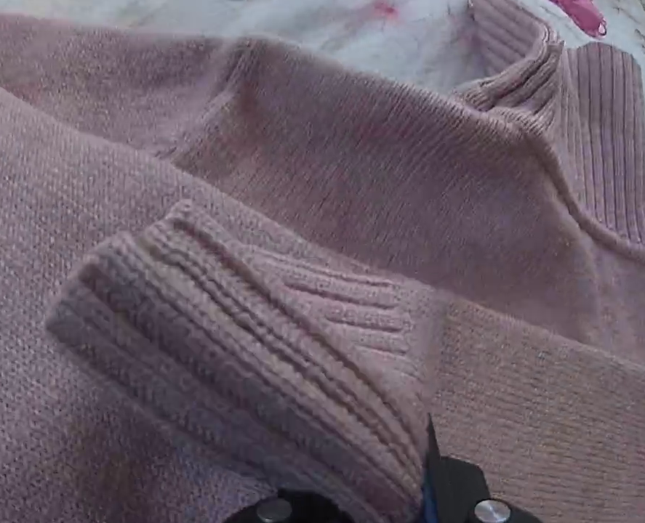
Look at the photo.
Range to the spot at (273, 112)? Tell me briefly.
From where the picture was taken, the spot at (273, 112) is about 16.7 cm away.
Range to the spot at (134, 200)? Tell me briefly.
From where the picture was taken, the spot at (134, 200) is about 12.0 cm away.
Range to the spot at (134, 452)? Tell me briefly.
From where the picture was taken, the spot at (134, 452) is about 9.2 cm away.
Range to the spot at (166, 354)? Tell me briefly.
From where the picture was taken, the spot at (166, 354) is about 7.6 cm away.
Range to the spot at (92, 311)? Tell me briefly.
From where the picture was taken, the spot at (92, 311) is about 7.5 cm away.
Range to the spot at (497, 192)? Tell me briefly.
From where the picture was taken, the spot at (497, 192) is about 16.8 cm away.
